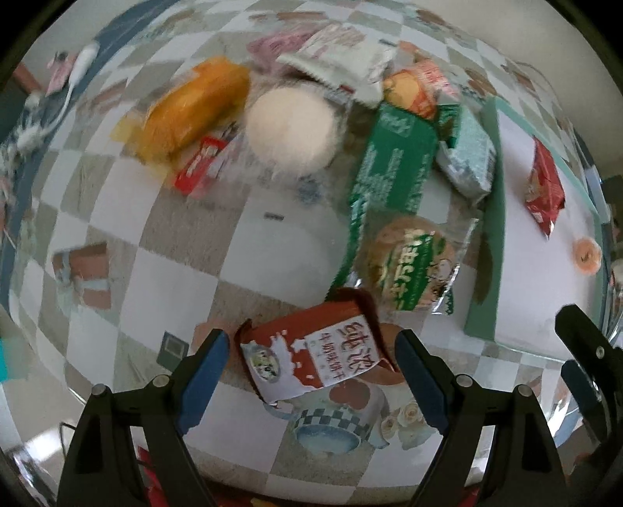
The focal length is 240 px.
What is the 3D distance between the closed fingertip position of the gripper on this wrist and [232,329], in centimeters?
4.6

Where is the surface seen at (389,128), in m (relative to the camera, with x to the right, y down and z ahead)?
(0.045, -0.080, 0.114)

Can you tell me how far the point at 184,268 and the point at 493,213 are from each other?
21.8 cm

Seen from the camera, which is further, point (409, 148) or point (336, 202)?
point (336, 202)

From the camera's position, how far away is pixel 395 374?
0.139m

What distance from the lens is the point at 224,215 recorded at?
5.45 inches

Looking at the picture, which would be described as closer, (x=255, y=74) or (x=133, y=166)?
(x=255, y=74)

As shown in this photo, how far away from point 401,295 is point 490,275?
7.4 centimetres

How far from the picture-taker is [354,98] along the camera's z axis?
0.113 m

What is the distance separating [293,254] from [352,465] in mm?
156

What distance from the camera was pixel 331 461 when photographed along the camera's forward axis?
127 mm

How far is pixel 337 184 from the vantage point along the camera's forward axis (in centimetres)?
14.5

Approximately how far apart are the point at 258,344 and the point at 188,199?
3.99 inches

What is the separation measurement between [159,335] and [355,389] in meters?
0.131

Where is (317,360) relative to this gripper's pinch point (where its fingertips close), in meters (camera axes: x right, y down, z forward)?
(0.003, 0.012, -0.017)

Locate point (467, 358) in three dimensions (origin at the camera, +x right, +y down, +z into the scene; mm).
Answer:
(118, 68, 143)

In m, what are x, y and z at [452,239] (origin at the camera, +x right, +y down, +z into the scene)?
(0.076, -0.015, 0.111)

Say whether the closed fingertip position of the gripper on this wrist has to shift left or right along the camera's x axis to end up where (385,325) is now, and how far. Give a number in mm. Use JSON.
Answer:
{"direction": "right", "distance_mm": 47}

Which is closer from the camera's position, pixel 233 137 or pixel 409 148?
pixel 409 148

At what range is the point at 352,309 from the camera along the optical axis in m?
0.116

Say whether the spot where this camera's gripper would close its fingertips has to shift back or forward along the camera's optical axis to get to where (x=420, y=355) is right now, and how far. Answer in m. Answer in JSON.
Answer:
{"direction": "back", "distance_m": 0.046}

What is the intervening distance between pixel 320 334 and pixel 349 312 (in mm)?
18

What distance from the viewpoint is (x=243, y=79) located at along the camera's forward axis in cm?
12.0

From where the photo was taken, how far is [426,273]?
115 millimetres

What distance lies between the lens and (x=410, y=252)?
4.30 inches
